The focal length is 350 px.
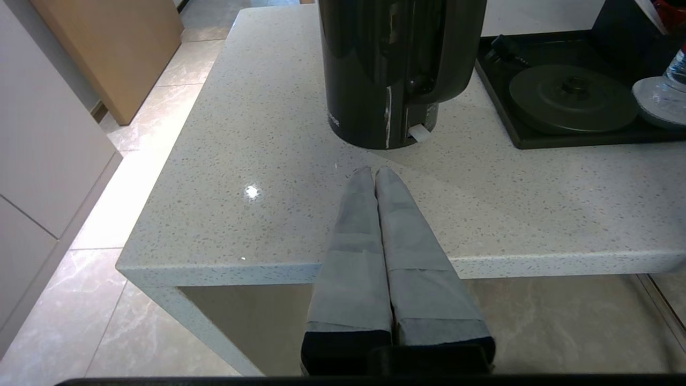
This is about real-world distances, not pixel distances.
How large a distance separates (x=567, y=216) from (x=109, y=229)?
1.854m

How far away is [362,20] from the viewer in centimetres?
30.0

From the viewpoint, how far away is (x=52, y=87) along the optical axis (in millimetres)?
1510

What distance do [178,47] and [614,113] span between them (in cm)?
322.3

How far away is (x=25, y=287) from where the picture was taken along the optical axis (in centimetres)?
138.7

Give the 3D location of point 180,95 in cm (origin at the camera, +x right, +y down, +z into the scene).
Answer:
(-111.9, -69.8, 238.4)

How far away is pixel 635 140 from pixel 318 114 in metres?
0.368

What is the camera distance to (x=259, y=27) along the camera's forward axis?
25.98 inches

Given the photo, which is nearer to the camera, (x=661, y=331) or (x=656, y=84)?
(x=656, y=84)

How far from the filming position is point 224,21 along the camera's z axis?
3.208m

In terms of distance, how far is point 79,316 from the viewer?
1353mm

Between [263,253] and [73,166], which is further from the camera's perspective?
[73,166]

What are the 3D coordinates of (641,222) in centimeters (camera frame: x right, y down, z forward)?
(27.7, 2.4, 32.1)

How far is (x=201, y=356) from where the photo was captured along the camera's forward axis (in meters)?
1.209

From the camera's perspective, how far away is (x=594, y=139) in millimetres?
380

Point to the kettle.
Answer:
[400, 70]

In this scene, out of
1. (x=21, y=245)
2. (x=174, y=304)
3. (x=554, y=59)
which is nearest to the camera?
(x=174, y=304)

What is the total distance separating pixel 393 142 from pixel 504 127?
14.2cm
